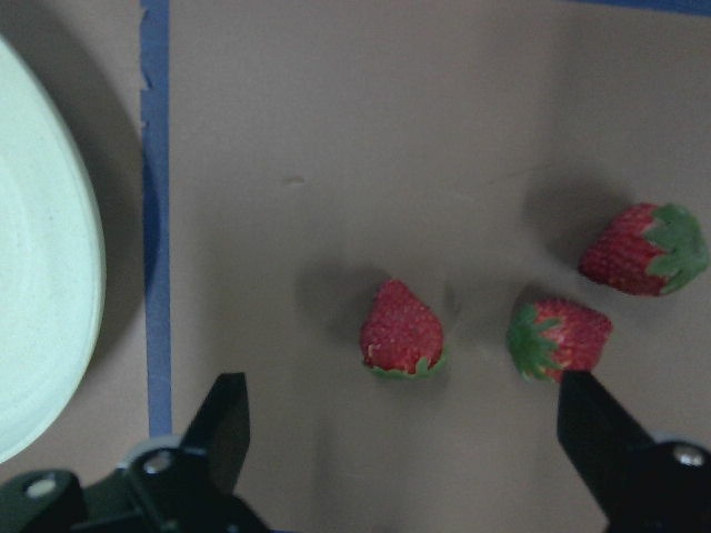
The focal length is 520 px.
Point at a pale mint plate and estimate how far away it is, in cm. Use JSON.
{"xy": [52, 271], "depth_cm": 18.5}
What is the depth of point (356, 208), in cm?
18.8
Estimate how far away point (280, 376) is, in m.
0.209
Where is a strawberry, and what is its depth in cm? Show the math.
Location: (650, 250)
Edge pixels: (613, 220), (680, 287)
Apparent span = sqrt((680 - 613)^2 + (287 - 220)^2) = 95 px
Real span ≈ 2.9 cm
Distance = focal length * real span / apparent span = 520 * 2.9 / 95 = 15.9 cm
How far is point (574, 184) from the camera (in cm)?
18.4
